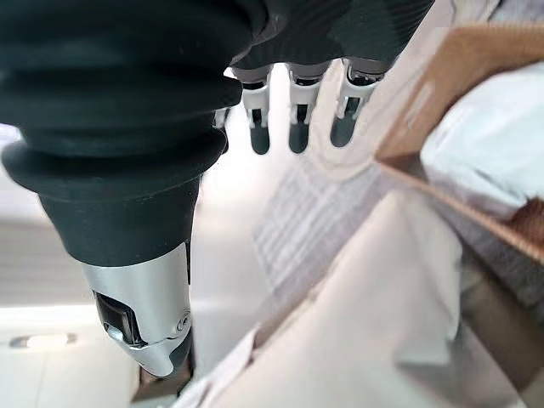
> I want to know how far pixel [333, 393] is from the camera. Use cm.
35.5
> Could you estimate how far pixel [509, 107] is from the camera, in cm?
38.0
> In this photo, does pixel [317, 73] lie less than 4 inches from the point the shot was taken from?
No.
